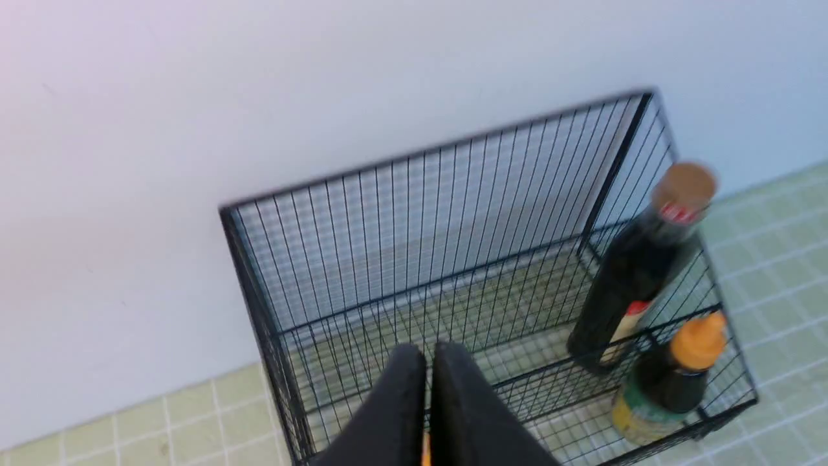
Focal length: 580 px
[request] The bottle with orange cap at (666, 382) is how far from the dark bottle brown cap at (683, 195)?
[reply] approx. 157 mm
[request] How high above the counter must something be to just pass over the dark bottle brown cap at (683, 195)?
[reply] approx. 291 mm
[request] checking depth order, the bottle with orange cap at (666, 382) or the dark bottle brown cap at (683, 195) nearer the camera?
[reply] the dark bottle brown cap
